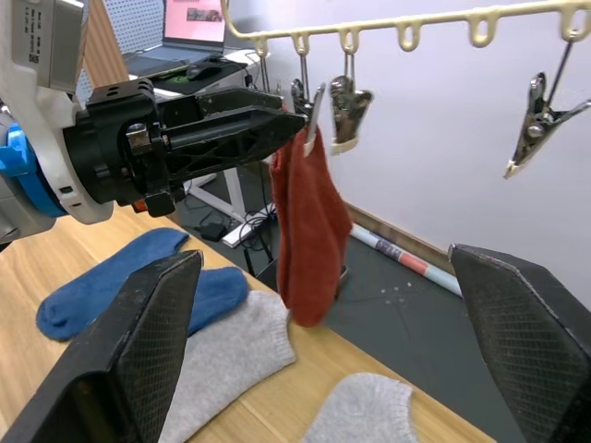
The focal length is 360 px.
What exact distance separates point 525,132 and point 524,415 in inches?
6.51

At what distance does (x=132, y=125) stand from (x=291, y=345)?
27.4 centimetres

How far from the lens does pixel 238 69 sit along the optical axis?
1131 mm

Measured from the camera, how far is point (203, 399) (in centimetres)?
32.1

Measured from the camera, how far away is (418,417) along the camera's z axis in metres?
0.30

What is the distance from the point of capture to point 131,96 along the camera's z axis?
15.9 centimetres

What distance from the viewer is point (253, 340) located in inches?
14.53

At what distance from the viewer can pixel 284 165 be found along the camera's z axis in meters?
0.25

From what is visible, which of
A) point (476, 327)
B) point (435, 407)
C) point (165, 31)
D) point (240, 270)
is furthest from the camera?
point (165, 31)

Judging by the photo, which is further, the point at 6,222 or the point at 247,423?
the point at 247,423

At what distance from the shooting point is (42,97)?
143 millimetres

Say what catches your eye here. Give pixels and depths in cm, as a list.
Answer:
- rust-red sock (308, 226): 29.8 cm
- blue socks (97, 288): 42.4 cm

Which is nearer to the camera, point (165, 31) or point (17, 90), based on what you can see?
point (17, 90)

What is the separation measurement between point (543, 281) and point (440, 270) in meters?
1.30

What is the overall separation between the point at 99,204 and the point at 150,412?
0.451 ft

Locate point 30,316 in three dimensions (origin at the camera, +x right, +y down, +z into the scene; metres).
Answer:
(-0.303, 0.113, 0.407)

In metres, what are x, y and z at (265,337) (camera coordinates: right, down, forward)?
(-0.031, 0.123, 0.369)

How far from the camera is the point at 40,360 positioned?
0.36 m
